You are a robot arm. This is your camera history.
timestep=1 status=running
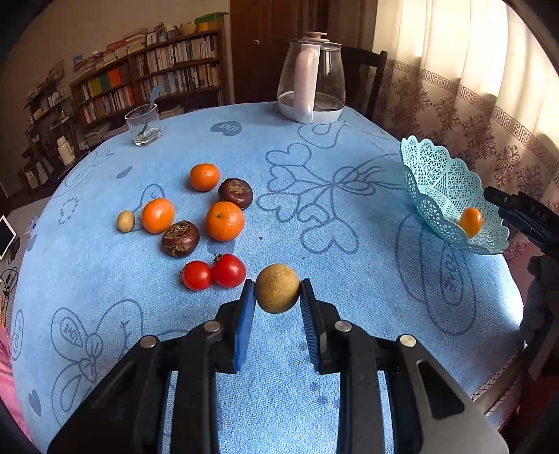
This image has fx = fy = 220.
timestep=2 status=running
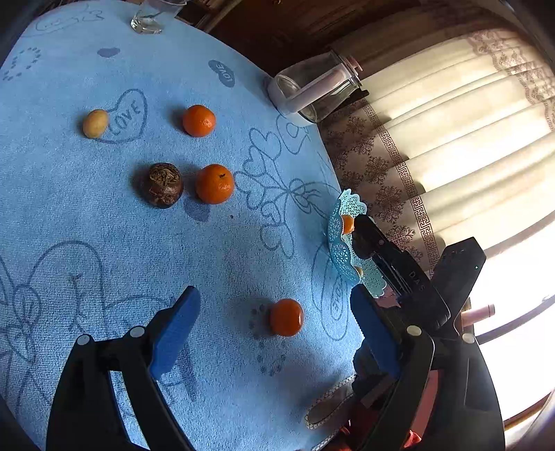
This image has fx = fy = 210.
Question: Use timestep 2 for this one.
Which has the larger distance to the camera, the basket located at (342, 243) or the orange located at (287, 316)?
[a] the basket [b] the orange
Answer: a

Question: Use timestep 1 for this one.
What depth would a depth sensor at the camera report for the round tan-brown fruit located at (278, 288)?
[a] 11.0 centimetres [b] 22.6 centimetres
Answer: a

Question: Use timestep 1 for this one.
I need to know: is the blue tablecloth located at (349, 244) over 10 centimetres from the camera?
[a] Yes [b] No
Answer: a

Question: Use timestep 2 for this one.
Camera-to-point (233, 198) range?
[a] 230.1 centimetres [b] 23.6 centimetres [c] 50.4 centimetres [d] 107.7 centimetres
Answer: b

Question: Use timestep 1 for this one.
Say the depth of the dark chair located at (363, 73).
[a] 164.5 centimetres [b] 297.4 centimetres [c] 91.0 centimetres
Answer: c

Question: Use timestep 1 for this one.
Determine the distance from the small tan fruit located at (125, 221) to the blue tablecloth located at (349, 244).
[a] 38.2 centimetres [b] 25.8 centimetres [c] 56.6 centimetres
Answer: b

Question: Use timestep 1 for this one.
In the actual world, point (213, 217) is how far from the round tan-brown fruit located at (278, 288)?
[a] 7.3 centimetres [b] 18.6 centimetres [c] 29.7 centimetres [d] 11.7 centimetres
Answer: d

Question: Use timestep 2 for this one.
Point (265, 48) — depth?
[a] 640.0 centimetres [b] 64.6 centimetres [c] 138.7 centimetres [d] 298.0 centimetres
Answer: c

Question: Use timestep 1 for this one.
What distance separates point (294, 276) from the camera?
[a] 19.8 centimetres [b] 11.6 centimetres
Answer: b

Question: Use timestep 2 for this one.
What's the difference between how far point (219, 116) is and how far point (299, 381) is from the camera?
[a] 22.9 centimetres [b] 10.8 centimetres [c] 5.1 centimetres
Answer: c

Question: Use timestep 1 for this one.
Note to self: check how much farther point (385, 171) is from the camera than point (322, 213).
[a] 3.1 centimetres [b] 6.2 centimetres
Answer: b

